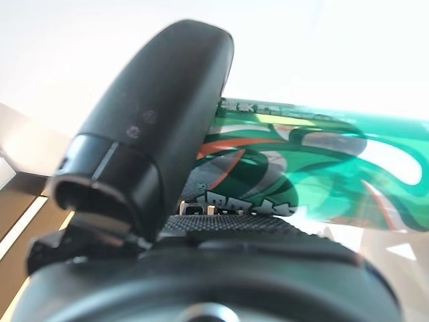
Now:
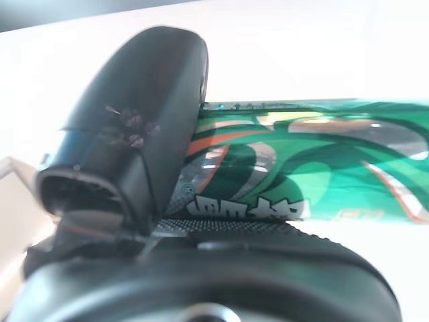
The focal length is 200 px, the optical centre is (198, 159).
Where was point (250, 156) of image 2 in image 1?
moved
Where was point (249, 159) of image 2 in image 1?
moved
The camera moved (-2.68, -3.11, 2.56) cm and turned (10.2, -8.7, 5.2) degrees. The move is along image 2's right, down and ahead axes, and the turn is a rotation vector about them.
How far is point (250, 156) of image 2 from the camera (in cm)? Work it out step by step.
Match in image 1: it moved, so can't triangulate
Depth ≈ 7.4 cm
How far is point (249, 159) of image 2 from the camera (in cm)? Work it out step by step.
Match in image 1: it moved, so can't triangulate
Depth ≈ 7.4 cm
